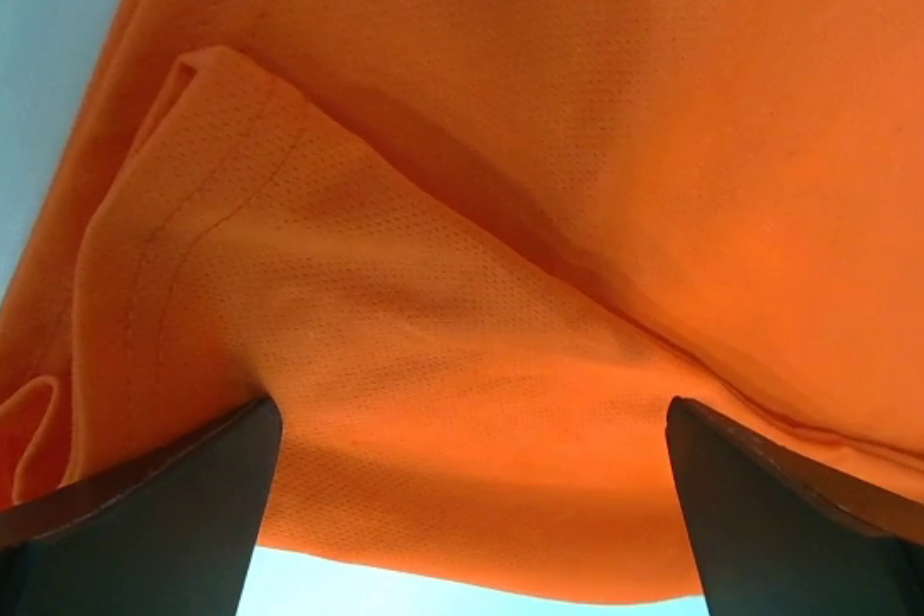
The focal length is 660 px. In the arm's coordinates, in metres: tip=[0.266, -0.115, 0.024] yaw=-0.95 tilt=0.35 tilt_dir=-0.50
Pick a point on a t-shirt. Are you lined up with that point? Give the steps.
T-shirt: at (470, 191)
Spot straight below the gripper: (447, 390)
Gap right in the image: about 0.009 m
Gap up in the image: about 0.047 m
Image right, in the arm's axes = (cos(yaw), sin(yaw)) = (cos(-0.95), sin(-0.95)) = (0.582, -0.813)
Image up, in the arm's axes = (-sin(yaw), cos(yaw)) = (0.813, 0.582)
Move = gap right * image right + gap up * image up = 0.009 * (0.582, -0.813) + 0.047 * (0.813, 0.582) = (0.043, 0.020) m
Goal = tip + move = (0.266, -0.115) + (0.043, 0.020) = (0.309, -0.095) m
Distance to move = sqrt(0.043^2 + 0.020^2) = 0.047 m
Lined up (within 0.02 m)? 0.047 >= 0.02, so no
